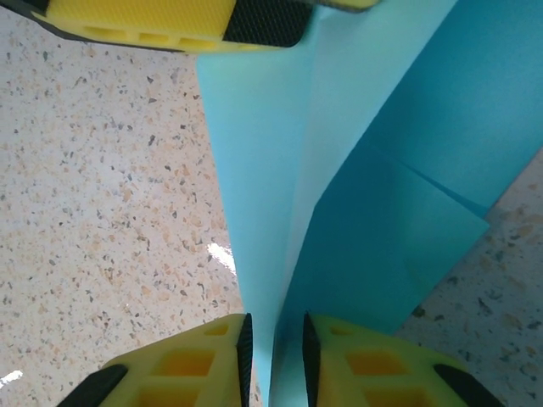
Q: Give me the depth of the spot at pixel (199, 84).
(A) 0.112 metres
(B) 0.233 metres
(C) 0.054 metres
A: (A)
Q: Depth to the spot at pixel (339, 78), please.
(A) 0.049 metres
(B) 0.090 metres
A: (B)
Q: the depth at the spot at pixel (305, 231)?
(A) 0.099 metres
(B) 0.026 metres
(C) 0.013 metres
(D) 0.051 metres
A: (A)
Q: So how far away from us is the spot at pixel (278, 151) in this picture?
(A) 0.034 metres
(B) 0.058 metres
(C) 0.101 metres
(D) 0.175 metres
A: (C)
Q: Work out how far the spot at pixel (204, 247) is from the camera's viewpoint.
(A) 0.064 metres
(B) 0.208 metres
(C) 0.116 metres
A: (C)
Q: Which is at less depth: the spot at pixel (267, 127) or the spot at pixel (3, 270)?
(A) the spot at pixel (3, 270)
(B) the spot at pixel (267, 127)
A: (B)
